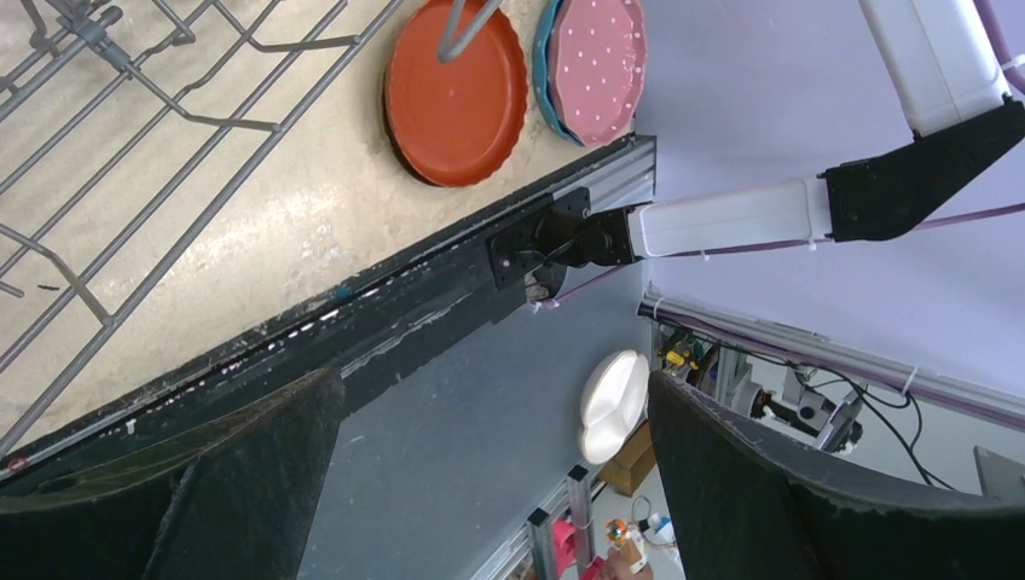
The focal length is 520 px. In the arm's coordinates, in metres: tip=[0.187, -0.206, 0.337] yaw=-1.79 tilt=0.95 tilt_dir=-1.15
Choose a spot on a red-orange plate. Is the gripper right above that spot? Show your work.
Red-orange plate: pixel (457, 102)
Spot straight below the gripper: (145, 221)
Error right in the image ≈ 0.270 m
Error up in the image ≈ 0.082 m
Image right, in the arm's axes = (cos(yaw), sin(yaw)) = (cos(-1.79), sin(-1.79)) = (-0.217, -0.976)
Image up, in the arm's axes = (-sin(yaw), cos(yaw)) = (0.976, -0.217)
Move = error right · image right + error up · image up = 0.270 · (-0.217, -0.976) + 0.082 · (0.976, -0.217) = (0.021, -0.281) m
New position = tip + move = (0.187, -0.206) + (0.021, -0.281) = (0.208, -0.487) m
Distance to move = √(0.021² + (-0.281)²) = 0.282 m
Lined up (within 0.02 m)? 0.282 ≥ 0.02, so no
